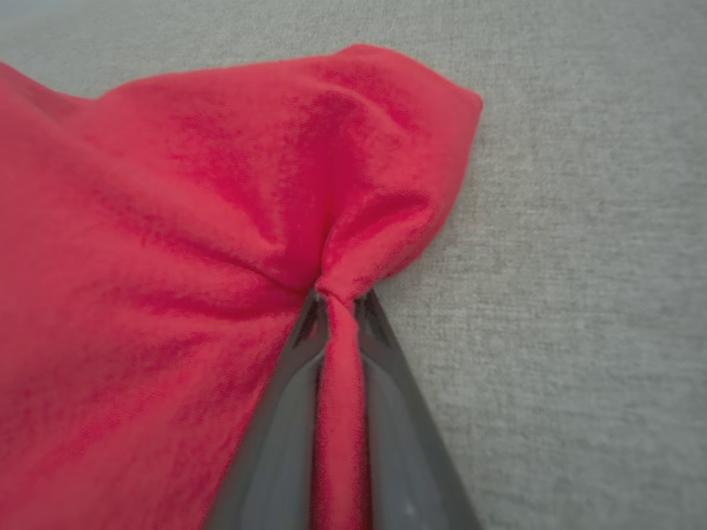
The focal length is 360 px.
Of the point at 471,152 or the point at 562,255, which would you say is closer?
the point at 562,255

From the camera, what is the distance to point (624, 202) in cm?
10.0

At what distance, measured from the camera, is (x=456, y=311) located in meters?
0.090

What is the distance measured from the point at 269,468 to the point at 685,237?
0.358ft

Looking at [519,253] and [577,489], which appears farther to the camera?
[519,253]

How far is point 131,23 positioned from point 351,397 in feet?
0.870

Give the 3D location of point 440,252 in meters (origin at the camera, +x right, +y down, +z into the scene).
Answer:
(0.023, -0.003, 0.098)

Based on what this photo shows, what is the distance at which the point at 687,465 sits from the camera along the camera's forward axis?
0.071 meters

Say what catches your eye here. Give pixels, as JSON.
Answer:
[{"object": "garment", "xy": [76, 294]}]

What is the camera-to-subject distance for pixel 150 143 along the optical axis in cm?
10.0

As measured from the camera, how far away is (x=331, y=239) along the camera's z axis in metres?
0.095

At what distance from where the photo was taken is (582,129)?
11.4cm

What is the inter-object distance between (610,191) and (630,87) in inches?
1.88

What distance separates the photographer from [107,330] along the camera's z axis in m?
0.081

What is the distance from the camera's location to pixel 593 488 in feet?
0.233

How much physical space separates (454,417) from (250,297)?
0.055 metres

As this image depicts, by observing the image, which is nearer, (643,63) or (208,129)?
(208,129)

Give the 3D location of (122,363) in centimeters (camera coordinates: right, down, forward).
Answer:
(-5.3, 2.3, 7.9)
